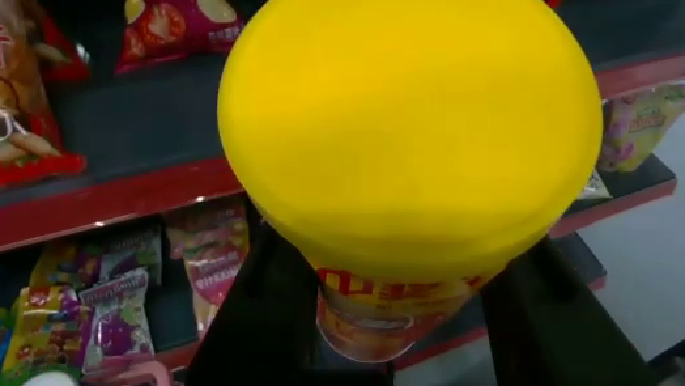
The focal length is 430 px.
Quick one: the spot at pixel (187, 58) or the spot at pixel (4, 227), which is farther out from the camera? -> The spot at pixel (187, 58).
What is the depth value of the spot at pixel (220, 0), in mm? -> 486 mm.
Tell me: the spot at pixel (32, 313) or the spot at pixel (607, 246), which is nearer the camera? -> The spot at pixel (32, 313).
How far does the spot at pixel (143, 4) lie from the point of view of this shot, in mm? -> 472 mm.
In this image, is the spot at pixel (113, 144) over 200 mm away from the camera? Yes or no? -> Yes.
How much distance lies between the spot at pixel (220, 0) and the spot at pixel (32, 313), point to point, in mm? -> 611 mm.
